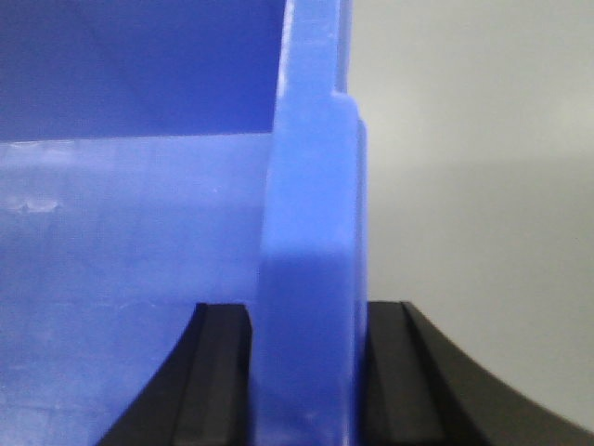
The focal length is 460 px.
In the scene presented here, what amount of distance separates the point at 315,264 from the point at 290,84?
41mm

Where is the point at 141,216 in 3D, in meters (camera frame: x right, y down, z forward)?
(-0.102, 0.006, 0.303)

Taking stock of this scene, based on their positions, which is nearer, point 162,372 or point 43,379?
point 162,372

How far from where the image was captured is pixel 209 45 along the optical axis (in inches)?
9.18

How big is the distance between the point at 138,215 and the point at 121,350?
8.6 cm

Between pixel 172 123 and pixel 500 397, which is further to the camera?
pixel 172 123

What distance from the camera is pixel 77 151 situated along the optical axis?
32.9 cm

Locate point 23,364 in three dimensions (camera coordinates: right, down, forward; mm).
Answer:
(-164, 95, 278)

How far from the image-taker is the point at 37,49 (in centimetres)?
24.4

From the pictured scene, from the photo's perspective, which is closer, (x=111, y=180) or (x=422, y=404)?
(x=422, y=404)

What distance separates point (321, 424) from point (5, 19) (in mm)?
232

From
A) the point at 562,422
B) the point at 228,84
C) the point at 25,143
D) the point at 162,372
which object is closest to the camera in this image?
the point at 562,422

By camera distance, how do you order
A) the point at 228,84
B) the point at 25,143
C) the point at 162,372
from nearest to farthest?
the point at 162,372 → the point at 228,84 → the point at 25,143

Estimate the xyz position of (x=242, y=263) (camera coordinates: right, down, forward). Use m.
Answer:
(-0.033, 0.034, 0.281)

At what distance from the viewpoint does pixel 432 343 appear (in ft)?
0.293

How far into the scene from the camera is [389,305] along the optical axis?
104 mm

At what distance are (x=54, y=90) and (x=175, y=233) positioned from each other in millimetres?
113

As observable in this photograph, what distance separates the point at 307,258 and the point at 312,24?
5.7 centimetres

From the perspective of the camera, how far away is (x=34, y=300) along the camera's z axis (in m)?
0.294

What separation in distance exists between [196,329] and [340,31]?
0.246ft

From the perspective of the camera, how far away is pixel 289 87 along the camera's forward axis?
100 millimetres

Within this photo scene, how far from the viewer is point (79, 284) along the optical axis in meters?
0.293

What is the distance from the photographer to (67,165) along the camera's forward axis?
0.327 m
